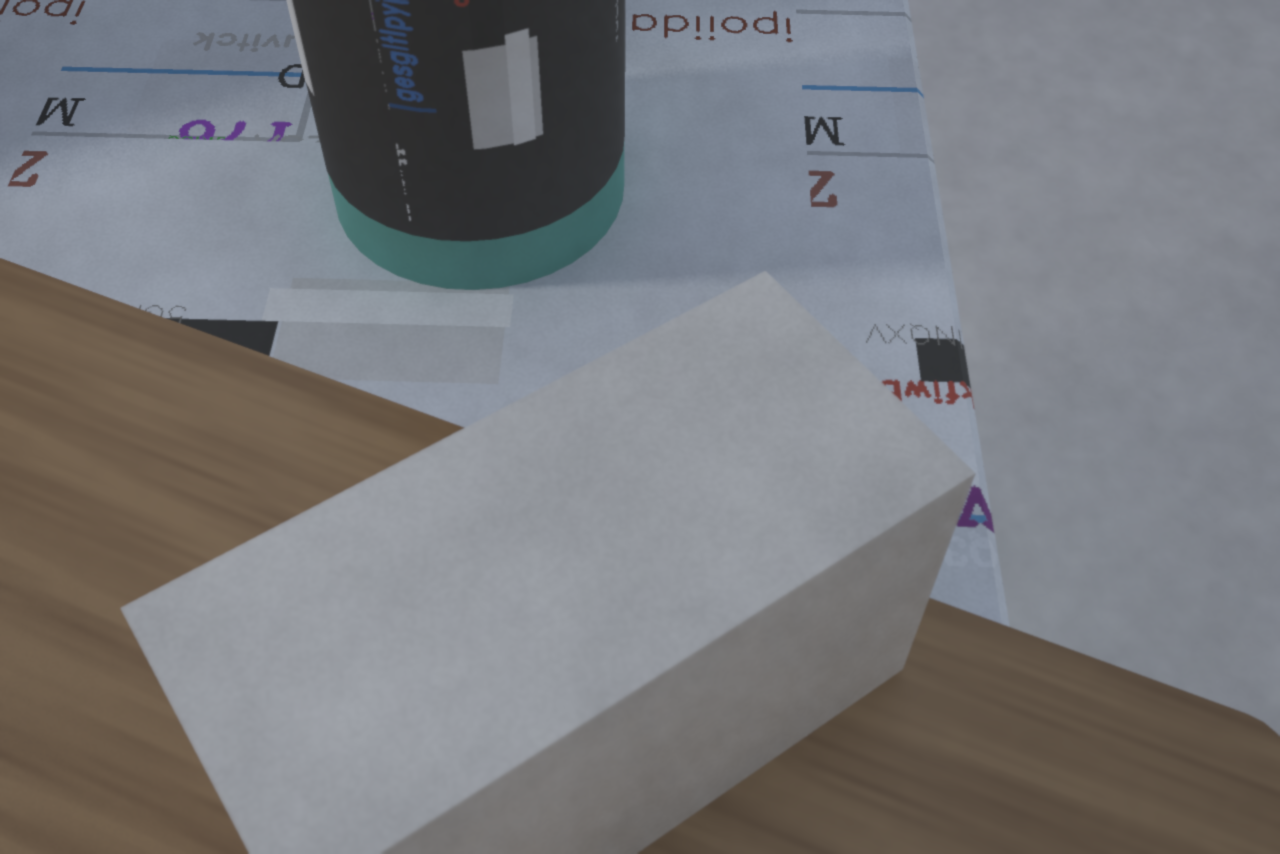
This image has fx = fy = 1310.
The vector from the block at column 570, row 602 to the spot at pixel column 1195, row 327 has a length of 131.3 centimetres.
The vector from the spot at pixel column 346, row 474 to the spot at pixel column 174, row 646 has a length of 9.2 centimetres.
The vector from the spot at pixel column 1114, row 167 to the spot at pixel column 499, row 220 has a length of 136.5 centimetres.
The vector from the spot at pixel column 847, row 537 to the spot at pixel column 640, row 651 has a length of 3.3 centimetres.
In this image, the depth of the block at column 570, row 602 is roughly 17.2 centimetres.
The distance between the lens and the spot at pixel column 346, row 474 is 25.8 centimetres.
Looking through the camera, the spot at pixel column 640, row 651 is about 16.8 centimetres away.
